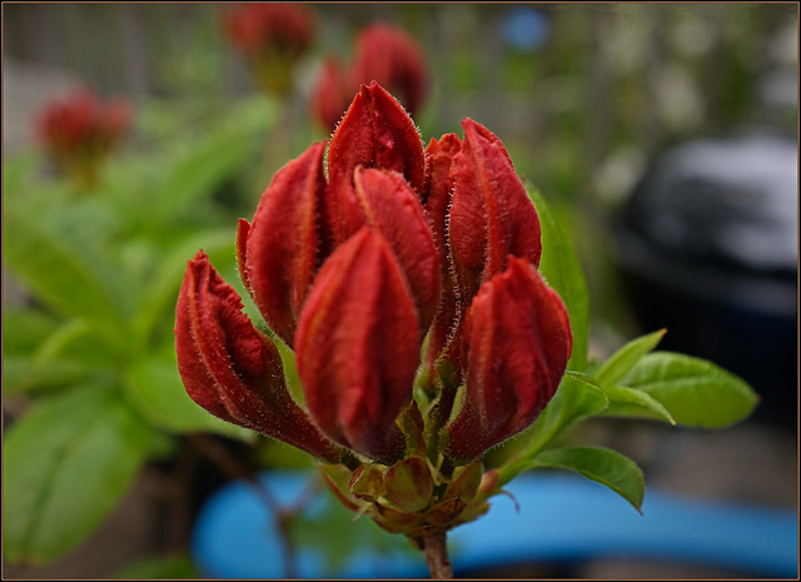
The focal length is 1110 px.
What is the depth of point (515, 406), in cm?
15.7
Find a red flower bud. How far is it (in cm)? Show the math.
Position in the image: (361, 347)
Edge pixels: (358, 232), (361, 452)
Size in the image = sqrt((361 - 358)^2 + (452 - 232)^2) = 220 px
Physical size: about 2.9 cm
Depth = focal length * physical size / size in the image = 1110 * 2.9 / 220 = 14.6 cm
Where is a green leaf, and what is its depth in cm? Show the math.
Position in the image: (565, 277)
Edge pixels: (535, 188), (583, 369)
Size in the image = sqrt((583 - 535)^2 + (369 - 188)^2) = 187 px
Physical size: about 3.1 cm
Depth = focal length * physical size / size in the image = 1110 * 3.1 / 187 = 18.4 cm
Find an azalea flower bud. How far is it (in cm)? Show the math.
Position in the image: (484, 220)
Edge pixels: (457, 381), (492, 133)
Size in the image = sqrt((492 - 457)^2 + (381 - 133)^2) = 250 px
Physical size: about 3.6 cm
Depth = focal length * physical size / size in the image = 1110 * 3.6 / 250 = 16.0 cm
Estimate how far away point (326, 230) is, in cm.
15.4
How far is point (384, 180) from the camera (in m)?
0.149
